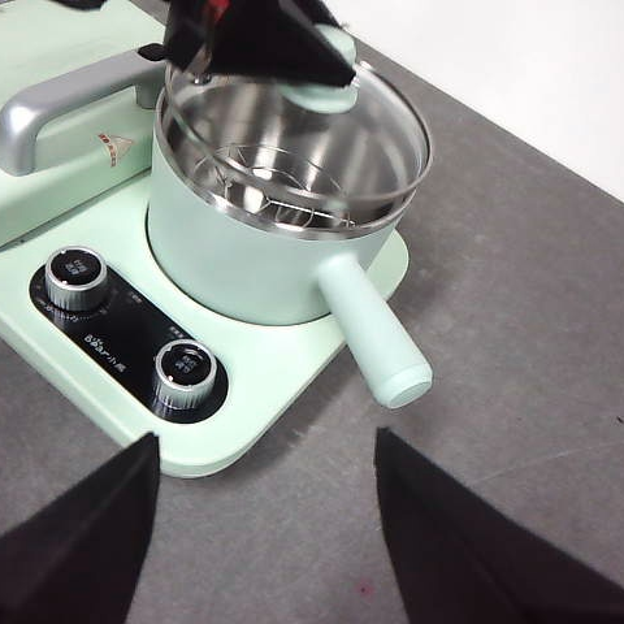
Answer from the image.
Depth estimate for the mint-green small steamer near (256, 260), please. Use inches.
about 12.5in
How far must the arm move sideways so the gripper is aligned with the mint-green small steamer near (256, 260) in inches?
left by 0.2in
